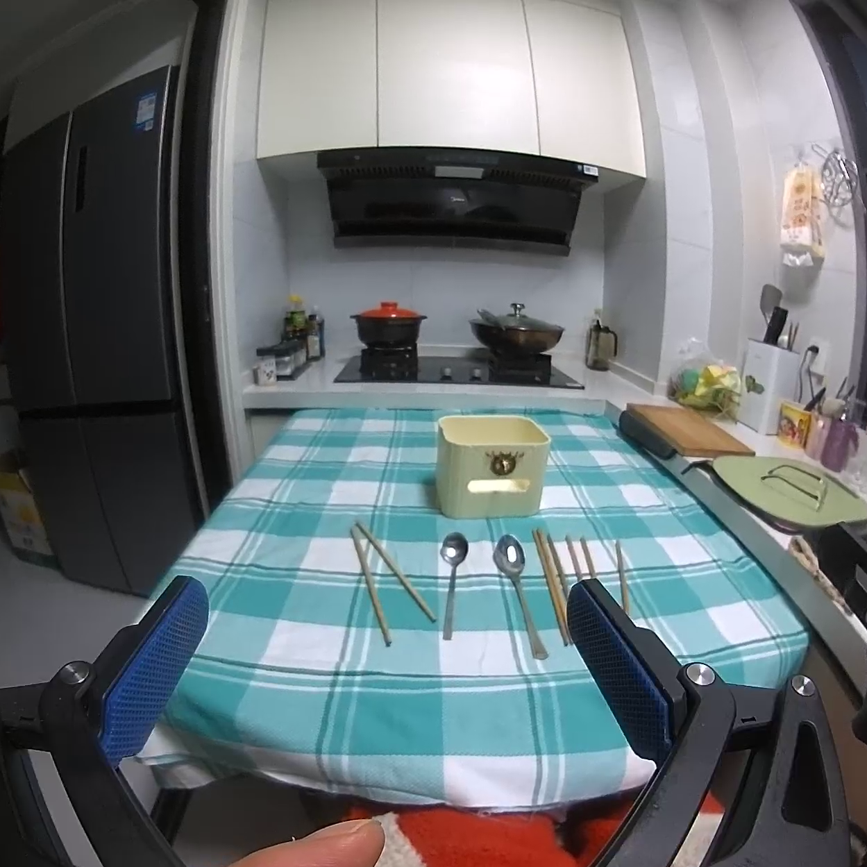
### Does the red-lidded pot @ x=382, y=327 have a width above 3 in?
(a) No
(b) Yes
b

### How far should the red-lidded pot @ x=382, y=327 move left/right, up/down and forward/back, in the camera's frame, to reach where the stove @ x=379, y=364 is?
(a) left 0 in, then down 5 in, then forward 1 in
(b) left 0 in, then up 5 in, then forward 1 in
a

